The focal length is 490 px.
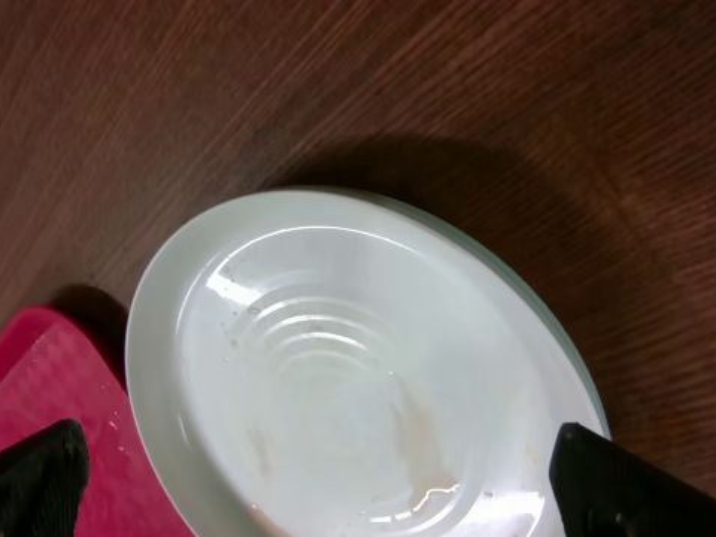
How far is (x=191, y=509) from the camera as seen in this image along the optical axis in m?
0.216

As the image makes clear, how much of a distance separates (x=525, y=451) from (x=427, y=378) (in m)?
0.039

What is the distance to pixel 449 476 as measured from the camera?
18.1cm

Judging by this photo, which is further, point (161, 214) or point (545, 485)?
point (161, 214)

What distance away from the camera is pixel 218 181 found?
7.65 inches

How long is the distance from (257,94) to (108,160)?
0.090m

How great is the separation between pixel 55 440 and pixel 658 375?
158mm

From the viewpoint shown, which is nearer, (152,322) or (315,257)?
(315,257)

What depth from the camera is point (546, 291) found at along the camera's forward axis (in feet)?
0.512

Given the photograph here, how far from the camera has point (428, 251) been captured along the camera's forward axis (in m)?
0.140

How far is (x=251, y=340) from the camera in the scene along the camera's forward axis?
0.198m

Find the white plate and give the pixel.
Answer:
(354, 372)

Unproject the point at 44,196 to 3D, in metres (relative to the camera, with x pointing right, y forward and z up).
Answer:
(-0.166, 0.242, 0.038)

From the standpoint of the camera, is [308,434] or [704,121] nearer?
[704,121]

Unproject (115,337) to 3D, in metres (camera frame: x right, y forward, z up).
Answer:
(-0.130, 0.250, -0.037)

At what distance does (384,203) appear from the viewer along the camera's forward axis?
147mm

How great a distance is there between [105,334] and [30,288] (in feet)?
0.208

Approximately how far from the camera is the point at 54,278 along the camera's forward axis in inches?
10.13
